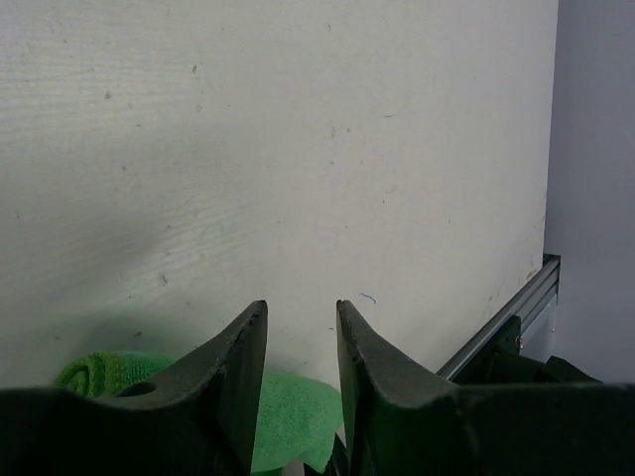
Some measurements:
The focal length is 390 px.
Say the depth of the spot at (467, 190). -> Maybe 41.0 centimeters.
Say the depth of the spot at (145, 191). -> Maybe 18.1 centimeters.
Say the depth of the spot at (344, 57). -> Maybe 25.8 centimeters.
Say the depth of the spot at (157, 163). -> Maybe 18.3 centimeters.
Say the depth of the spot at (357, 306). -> Maybe 30.6 centimeters.
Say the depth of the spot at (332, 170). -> Maybe 26.5 centimeters.
